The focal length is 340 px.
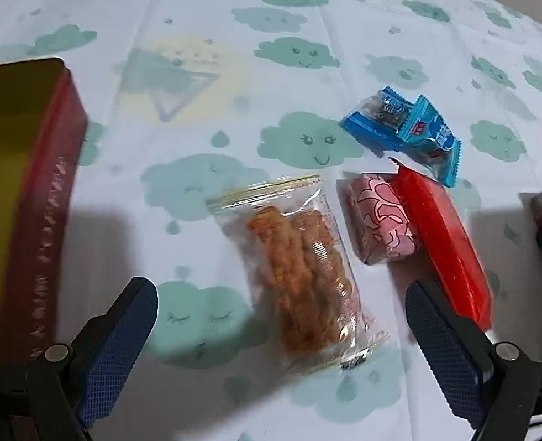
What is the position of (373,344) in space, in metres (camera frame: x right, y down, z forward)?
(0.052, 0.065, 0.163)

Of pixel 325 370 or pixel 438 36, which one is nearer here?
pixel 325 370

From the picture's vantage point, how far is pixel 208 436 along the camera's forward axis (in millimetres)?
135

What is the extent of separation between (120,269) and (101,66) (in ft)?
0.529

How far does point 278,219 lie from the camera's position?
0.547 feet

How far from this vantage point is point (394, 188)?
178 millimetres

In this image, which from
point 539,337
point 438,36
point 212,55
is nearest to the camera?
point 539,337

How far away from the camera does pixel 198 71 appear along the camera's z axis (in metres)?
0.227

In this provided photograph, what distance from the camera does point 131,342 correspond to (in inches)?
3.47

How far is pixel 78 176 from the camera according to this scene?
180 mm

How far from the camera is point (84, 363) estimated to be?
67 mm

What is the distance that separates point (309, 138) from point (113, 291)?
0.149 metres

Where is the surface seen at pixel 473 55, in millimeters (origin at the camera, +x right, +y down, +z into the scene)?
(232, -184, 305)

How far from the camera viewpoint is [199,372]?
14.8 centimetres

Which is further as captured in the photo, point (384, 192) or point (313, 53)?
point (313, 53)

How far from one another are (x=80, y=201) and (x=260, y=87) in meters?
0.142

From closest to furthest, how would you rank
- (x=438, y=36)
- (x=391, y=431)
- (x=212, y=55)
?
(x=391, y=431) → (x=212, y=55) → (x=438, y=36)

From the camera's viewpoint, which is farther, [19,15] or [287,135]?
[19,15]

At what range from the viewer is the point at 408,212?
17.1cm

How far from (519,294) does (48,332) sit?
0.284 metres

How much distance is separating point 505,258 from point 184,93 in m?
0.253

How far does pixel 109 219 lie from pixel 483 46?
0.435m

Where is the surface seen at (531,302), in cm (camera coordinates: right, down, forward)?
(18.3, 6.4, 18.5)
